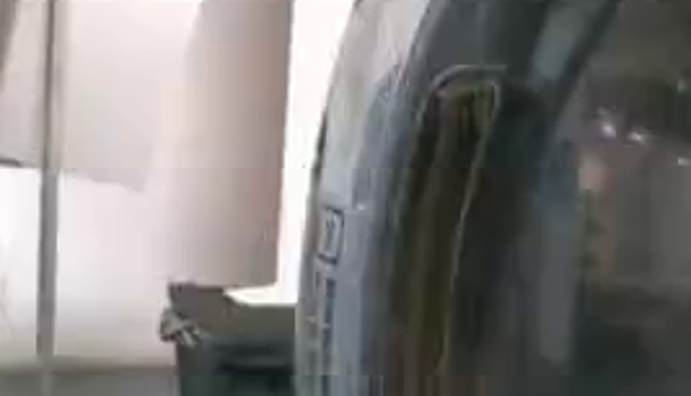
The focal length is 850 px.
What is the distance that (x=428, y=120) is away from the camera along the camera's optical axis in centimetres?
29.6

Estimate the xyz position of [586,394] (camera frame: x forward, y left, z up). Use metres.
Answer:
(0.331, -0.099, -0.080)

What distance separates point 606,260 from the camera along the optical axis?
12.93 inches

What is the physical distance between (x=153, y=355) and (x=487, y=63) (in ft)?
9.705

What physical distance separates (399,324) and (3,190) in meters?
2.754

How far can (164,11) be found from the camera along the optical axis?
5.298 ft

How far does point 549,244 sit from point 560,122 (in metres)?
0.048

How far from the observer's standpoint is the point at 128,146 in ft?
5.375

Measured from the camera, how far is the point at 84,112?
1554mm

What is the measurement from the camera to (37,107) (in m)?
1.475

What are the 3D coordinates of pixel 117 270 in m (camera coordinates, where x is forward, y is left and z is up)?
(3.027, 0.772, -0.258)

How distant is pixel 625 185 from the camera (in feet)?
1.065

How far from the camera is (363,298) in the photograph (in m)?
0.307

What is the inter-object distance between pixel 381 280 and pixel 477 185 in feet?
0.166

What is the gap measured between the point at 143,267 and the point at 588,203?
2869mm

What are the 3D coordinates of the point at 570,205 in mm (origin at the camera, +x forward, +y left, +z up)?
(326, -89, -3)

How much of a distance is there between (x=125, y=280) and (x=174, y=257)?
0.190m

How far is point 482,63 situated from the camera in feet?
0.967
